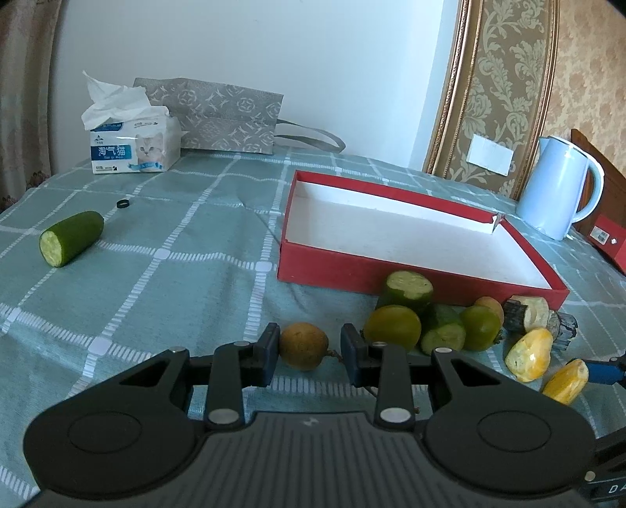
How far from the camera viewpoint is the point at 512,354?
0.17m

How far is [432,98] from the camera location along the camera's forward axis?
26.71 inches

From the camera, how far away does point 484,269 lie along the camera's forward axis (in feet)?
0.97

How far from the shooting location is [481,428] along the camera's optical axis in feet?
0.16

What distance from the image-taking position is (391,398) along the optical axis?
0.222 feet

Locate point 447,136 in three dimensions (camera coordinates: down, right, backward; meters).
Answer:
(-0.338, 0.372, -0.685)

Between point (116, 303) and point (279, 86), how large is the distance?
72.5 centimetres

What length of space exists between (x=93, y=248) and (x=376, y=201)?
1.076 feet

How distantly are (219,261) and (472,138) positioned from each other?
79.3cm

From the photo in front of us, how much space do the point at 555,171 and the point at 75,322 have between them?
2.676ft

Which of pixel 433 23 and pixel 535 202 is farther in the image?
pixel 433 23

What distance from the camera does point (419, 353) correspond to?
17.8 centimetres

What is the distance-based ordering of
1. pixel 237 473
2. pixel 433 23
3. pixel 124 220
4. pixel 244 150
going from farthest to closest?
1. pixel 433 23
2. pixel 244 150
3. pixel 124 220
4. pixel 237 473

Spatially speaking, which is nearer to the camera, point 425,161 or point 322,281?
point 322,281

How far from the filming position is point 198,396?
125 mm

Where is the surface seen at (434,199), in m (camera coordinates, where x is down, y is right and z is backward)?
(-0.085, 0.171, -0.373)

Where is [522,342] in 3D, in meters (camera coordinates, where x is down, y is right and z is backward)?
(0.059, 0.153, -0.166)

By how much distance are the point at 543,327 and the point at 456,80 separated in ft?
2.33

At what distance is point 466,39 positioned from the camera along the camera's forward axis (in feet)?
1.73

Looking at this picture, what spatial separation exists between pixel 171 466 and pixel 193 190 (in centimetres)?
33.8

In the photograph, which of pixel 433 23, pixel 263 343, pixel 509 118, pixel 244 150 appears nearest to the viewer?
pixel 263 343

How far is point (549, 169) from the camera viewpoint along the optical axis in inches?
18.92

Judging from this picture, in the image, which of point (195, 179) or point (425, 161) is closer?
point (195, 179)
